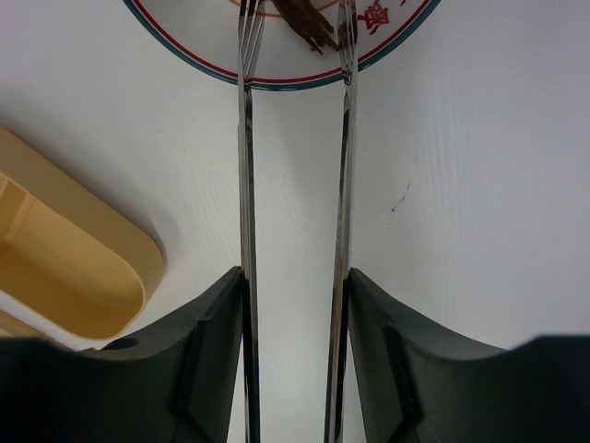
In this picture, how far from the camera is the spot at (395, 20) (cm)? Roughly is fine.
19 centimeters
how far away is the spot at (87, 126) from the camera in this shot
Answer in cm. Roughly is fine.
25 centimeters
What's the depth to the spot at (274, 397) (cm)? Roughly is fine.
37 centimeters
